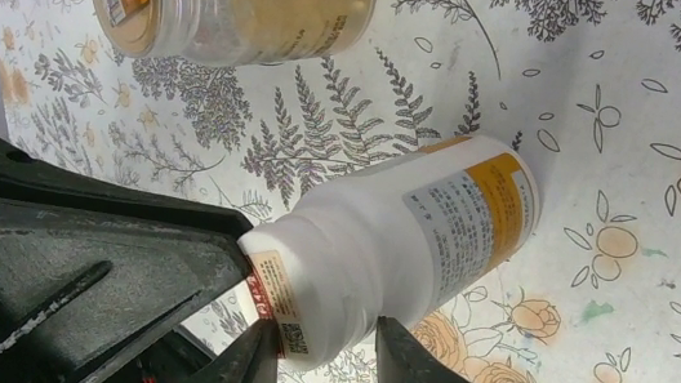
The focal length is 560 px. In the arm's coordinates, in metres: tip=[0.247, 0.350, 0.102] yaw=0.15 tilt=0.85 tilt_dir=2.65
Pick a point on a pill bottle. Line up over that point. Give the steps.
Pill bottle: pixel (397, 231)
Where the gripper would land: (325, 328)
Gap right in the image ~ 0.009 m
Gap up in the image ~ 0.024 m
Image right, in the arm's axes = (cos(yaw), sin(yaw)) = (cos(0.15), sin(0.15)) = (0.989, 0.149)
Image up, in the arm's axes = (-sin(yaw), cos(yaw)) = (-0.149, 0.989)
Move = gap right * image right + gap up * image up = 0.009 * (0.989, 0.149) + 0.024 * (-0.149, 0.989) = (0.005, 0.025) m
New position = tip + move = (0.247, 0.350) + (0.005, 0.025) = (0.252, 0.375) m
Length of the move = sqrt(0.005**2 + 0.025**2) = 0.025 m
Lined up to begin with (within 0.02 m)? 0.025 >= 0.02, so no
